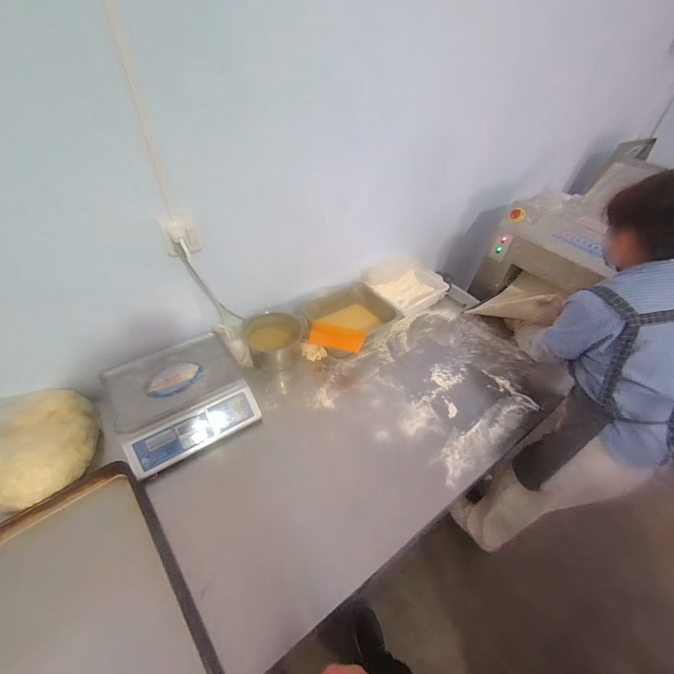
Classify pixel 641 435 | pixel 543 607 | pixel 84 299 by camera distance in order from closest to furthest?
1. pixel 84 299
2. pixel 641 435
3. pixel 543 607

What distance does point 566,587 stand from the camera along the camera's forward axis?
1328mm

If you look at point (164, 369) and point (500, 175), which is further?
point (500, 175)

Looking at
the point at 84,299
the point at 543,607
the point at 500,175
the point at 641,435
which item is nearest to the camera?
the point at 84,299

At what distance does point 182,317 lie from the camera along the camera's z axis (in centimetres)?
93.3

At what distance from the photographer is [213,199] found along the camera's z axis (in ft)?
2.877

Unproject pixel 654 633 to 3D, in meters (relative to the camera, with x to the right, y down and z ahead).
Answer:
(1.258, 1.177, 1.248)

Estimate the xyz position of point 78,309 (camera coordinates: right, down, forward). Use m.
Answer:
(-0.601, -0.064, 0.732)

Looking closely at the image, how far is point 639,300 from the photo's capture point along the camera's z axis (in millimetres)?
791

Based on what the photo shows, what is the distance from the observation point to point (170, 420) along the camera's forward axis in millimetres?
817

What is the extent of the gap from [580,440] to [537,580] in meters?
0.899

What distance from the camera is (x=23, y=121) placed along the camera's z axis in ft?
1.778

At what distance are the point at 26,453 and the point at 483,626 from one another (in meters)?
1.720

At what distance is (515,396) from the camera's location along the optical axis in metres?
1.074

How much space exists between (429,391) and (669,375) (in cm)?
58.0

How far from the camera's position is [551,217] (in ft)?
4.088

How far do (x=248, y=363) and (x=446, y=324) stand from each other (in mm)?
802

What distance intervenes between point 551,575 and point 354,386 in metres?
1.250

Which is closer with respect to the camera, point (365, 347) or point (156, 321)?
point (156, 321)

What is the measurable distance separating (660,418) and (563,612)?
1.058m

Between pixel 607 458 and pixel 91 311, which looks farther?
pixel 607 458

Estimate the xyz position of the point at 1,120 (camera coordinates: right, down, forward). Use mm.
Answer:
(-553, -356, 519)

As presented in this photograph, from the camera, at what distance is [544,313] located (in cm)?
113.6
